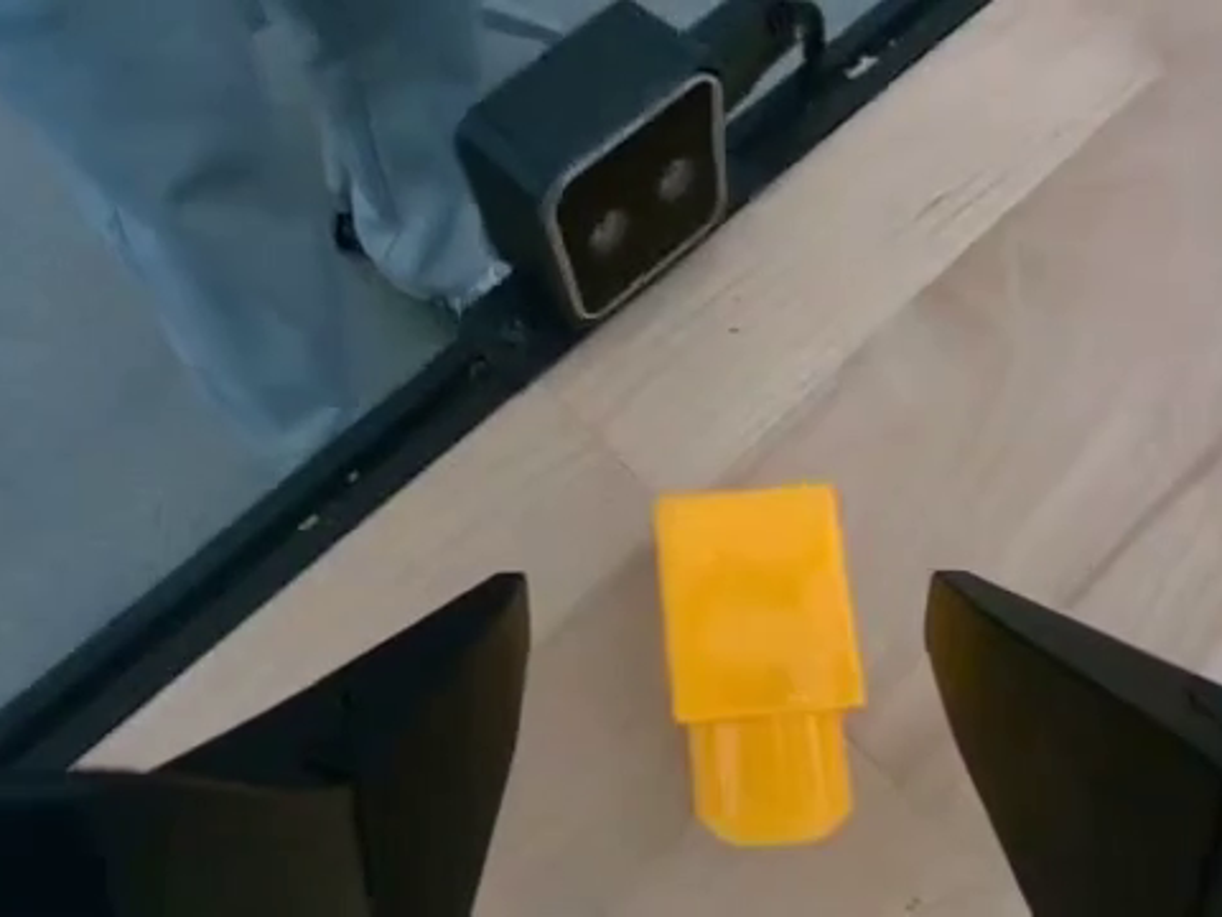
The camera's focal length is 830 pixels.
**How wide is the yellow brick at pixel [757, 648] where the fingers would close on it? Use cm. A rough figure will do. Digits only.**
3

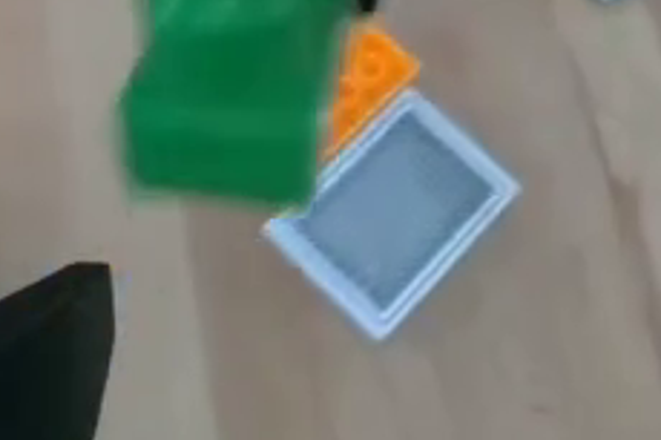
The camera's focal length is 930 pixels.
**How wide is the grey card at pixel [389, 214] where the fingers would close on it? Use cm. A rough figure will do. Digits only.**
6

